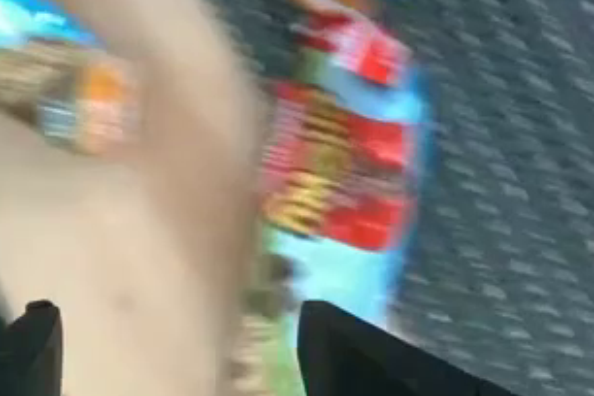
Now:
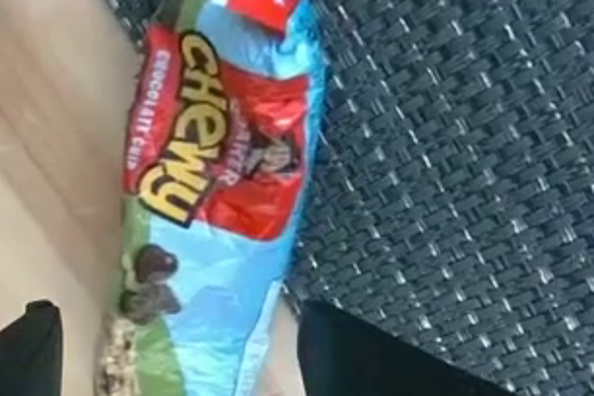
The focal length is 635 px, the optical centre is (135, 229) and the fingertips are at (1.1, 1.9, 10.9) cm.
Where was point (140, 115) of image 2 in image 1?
[273, 152]
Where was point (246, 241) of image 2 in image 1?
[361, 251]
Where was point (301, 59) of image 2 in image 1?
[406, 106]
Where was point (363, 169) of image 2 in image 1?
[458, 198]
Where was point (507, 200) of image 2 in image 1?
[582, 224]
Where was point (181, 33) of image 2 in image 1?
[306, 88]
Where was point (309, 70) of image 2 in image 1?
[413, 115]
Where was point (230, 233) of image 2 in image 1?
[348, 245]
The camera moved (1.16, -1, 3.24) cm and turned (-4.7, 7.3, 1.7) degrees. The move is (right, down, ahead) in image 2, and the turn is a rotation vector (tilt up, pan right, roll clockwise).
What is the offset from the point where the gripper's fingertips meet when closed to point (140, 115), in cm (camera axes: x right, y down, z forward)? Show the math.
Same point in image 1: (273, 152)
Lens distortion: small
Without the rotation = (273, 152) rotated by (4.7, -7.3, -1.7) degrees = (188, 98)
Disparity in x = 188 - 140 = 48 px
Pixels from centre = 188 - 135 = 53 px
Depth = (focal length * move right - pixels from centre * move ahead) / disparity = (635 * 1.16 - 53 * 3.24) / 48 = (736.6 - 171.72) / 48 = 564.88 / 48 = 11.8 cm
Right of the camera = (x - centre x) * depth / focal length = (140 - 135) * 11.8 / 635 = 0.1 cm
Down from the camera = (y - centre y) * depth / focal length = (115 - 229) * 11.8 / 635 = -2.1 cm
From the fingertips = (right, down, depth) - fingertips = (0.1, -2.1, 11.8) - (1.1, 1.9, 10.9) = (-1.0, -4.0, 0.9) cm
Between the fingers? no
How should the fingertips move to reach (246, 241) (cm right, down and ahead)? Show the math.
Same point in image 1: (361, 251)
Lens distortion: small
Without the rotation = (361, 251) rotated by (4.7, -7.3, -1.7) degrees = (273, 194)
Disparity in y = 194 - 241 = -47 px
Pixels from centre = 194 - 229 = -35 px
Depth = (focal length * move down - pixels from centre * move ahead) / disparity = (635 * (-1) - (-35) * 3.24) / (-47) = (-635 - (-113.4)) / (-47) = -521.6 / (-47) = 11.1 cm
Right of the camera = (x - centre x) * depth / focal length = (246 - 135) * 11.1 / 635 = 1.9 cm
Down from the camera = (y - centre y) * depth / focal length = (241 - 229) * 11.1 / 635 = 0.2 cm
From the fingertips = (right, down, depth) - fingertips = (1.9, 0.2, 11.1) - (1.1, 1.9, 10.9) = (0.8, -1.7, 0.2) cm
Between the fingers? maybe
